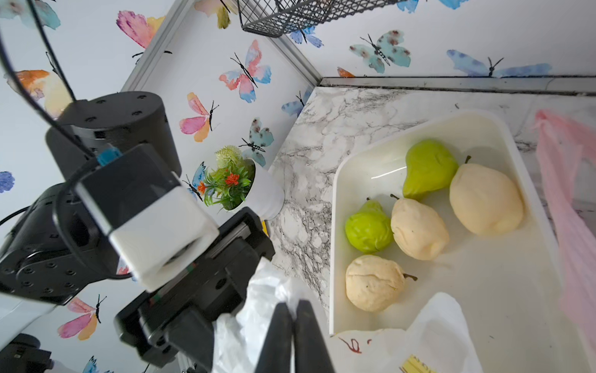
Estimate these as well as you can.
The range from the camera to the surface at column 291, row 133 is 74 centimetres.
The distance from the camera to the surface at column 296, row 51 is 71 centimetres.
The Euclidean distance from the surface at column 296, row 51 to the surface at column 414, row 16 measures 37 centimetres.
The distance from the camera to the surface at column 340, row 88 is 67 centimetres.
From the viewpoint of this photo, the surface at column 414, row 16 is 42 centimetres away.
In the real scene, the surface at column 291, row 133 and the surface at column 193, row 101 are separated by 28 centimetres, point to point.
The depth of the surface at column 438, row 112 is 46 centimetres.
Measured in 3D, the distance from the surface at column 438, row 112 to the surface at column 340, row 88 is 27 centimetres.
